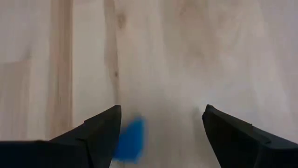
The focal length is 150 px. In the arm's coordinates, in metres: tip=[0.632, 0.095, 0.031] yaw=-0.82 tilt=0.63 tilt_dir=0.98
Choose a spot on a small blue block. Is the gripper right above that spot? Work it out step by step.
Small blue block: at (130, 140)
Going straight down, the gripper lands at: (165, 112)
Gap right in the picture ~ -0.028 m
Gap up in the picture ~ -0.023 m
Picture right, in the arm's axes = (cos(yaw), sin(yaw)) = (cos(-0.82), sin(-0.82)) = (0.682, -0.731)
Picture up, in the arm's axes = (-sin(yaw), cos(yaw)) = (0.731, 0.682)
Move = gap right * picture right + gap up * picture up = -0.028 * (0.682, -0.731) + (-0.023) * (0.731, 0.682) = (-0.036, 0.005) m
Target = tip + move = (0.632, 0.095) + (-0.036, 0.005) = (0.596, 0.100) m
Length of the move = sqrt((-0.036)**2 + 0.005**2) = 0.036 m
Lined up (within 0.02 m)? 0.036 >= 0.02, so no
